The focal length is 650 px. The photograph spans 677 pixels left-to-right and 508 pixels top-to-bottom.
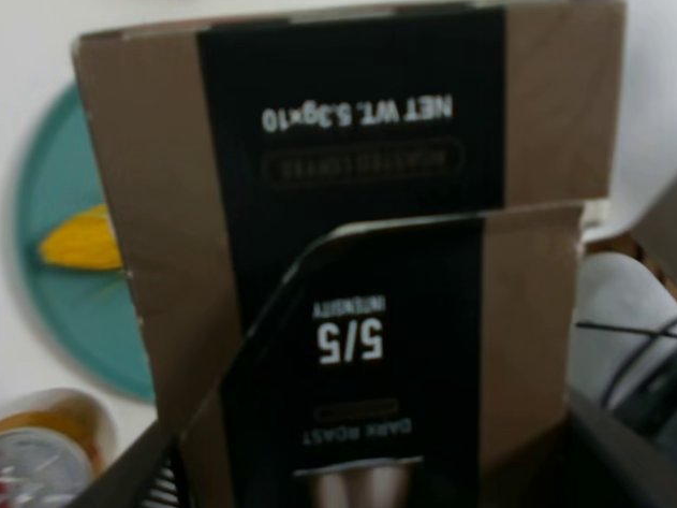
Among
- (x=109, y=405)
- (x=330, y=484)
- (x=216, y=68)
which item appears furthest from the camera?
(x=109, y=405)

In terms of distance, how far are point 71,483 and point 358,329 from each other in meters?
0.284

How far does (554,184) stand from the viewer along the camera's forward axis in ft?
0.263

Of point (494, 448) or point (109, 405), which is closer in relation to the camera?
point (494, 448)

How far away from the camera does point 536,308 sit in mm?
86

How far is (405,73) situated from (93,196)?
0.339m

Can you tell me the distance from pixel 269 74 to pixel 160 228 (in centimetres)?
2.2

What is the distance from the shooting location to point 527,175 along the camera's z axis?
0.079m

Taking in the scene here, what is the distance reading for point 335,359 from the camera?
0.281 ft

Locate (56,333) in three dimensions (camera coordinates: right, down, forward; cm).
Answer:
(-15.9, 4.5, 37.1)

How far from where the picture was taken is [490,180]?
0.260 feet

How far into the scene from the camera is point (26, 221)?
371 mm

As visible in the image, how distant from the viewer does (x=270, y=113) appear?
0.074m

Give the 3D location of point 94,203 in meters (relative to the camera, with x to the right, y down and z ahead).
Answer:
(-0.140, -0.029, 0.378)

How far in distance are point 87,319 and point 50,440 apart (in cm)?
7.6

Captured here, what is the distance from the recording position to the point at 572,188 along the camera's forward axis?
0.080 m

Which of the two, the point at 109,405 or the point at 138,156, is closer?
the point at 138,156

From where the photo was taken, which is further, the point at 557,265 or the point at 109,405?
the point at 109,405

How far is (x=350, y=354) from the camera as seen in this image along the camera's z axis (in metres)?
0.086

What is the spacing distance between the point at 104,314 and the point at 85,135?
104mm

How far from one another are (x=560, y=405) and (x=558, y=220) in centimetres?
2.8

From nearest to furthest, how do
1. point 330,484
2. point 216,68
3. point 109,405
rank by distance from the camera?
point 216,68
point 330,484
point 109,405

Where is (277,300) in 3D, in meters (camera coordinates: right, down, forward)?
(-0.008, 0.006, 0.082)
